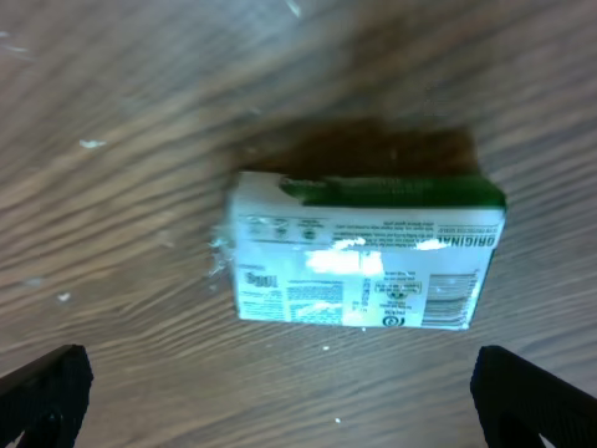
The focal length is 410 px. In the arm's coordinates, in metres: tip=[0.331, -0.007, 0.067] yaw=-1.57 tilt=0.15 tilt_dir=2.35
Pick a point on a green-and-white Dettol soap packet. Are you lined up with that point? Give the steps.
Green-and-white Dettol soap packet: pixel (366, 249)
Going straight down, the gripper lands at: (289, 258)
Error right in the image ≈ 0.024 m
Error up in the image ≈ 0.006 m
Image right, in the arm's axes = (cos(yaw), sin(yaw)) = (cos(-1.57), sin(-1.57)) = (0.001, -1.000)
Image up, in the arm's axes = (-sin(yaw), cos(yaw)) = (1.000, 0.001)
Move = error right · image right + error up · image up = 0.024 · (0.001, -1.000) + 0.006 · (1.000, 0.001) = (0.006, -0.024) m
Target = tip + move = (0.331, -0.007) + (0.006, -0.024) = (0.337, -0.031) m
Length of the move = √(0.006² + (-0.024)²) = 0.025 m
Lined up (within 0.02 m)? 0.025 ≥ 0.02, so no
